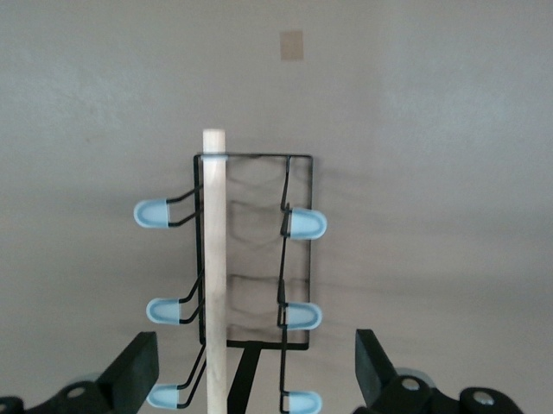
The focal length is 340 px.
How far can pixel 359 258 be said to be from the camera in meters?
0.380

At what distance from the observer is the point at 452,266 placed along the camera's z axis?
37.4 centimetres

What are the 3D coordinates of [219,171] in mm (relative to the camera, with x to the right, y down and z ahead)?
(-35, -24, 199)

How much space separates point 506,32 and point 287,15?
0.721ft

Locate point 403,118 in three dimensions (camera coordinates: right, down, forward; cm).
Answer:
(13.0, -9.7, 35.1)

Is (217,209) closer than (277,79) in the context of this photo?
Yes

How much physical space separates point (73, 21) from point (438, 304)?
20.16 inches

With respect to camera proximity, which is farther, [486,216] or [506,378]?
[506,378]

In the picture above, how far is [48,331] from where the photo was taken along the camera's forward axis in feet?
1.393

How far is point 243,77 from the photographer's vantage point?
1.167 feet

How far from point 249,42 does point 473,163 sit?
0.883 feet

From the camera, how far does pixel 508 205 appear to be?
35.8 cm

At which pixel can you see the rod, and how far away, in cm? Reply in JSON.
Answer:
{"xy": [212, 241], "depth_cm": 20.7}

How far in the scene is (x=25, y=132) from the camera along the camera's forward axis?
1.258ft

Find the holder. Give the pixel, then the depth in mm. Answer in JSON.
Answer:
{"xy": [305, 223], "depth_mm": 231}

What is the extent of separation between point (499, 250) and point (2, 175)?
0.580 m

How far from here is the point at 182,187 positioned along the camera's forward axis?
38.1 cm

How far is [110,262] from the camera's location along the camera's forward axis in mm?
403
